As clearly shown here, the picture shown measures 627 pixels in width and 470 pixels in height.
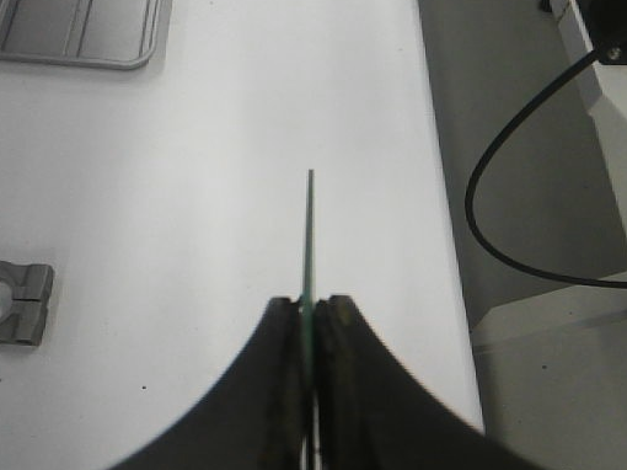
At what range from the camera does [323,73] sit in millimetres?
394

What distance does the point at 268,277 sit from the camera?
32.6cm

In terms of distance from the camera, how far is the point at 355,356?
9.7cm

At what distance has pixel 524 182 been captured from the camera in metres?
1.288

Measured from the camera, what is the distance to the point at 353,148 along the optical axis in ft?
1.215

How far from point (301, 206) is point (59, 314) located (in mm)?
139

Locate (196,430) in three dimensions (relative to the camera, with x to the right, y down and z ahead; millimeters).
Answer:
(-14, 23, 74)

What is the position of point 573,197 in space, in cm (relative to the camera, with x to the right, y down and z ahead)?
(55.0, -8.0, 128.7)

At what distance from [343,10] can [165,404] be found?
0.943 ft

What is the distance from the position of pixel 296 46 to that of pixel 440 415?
35.6 cm

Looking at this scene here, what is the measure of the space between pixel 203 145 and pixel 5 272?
12.6 centimetres

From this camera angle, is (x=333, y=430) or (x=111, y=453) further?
(x=111, y=453)

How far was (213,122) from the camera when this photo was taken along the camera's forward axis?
365 mm

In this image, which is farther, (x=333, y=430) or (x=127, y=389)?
(x=127, y=389)

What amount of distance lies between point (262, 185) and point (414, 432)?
11.18 inches

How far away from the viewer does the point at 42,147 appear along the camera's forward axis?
1.121 feet

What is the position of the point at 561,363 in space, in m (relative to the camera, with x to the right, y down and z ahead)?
(0.292, 0.151, 0.730)

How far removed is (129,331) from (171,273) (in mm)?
36

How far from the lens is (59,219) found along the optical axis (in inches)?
12.77

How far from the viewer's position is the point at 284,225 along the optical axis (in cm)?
34.1

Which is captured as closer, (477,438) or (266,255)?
(477,438)

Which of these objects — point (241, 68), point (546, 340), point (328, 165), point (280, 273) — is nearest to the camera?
point (280, 273)

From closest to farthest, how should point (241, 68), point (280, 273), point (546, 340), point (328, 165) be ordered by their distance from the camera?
point (280, 273)
point (328, 165)
point (241, 68)
point (546, 340)
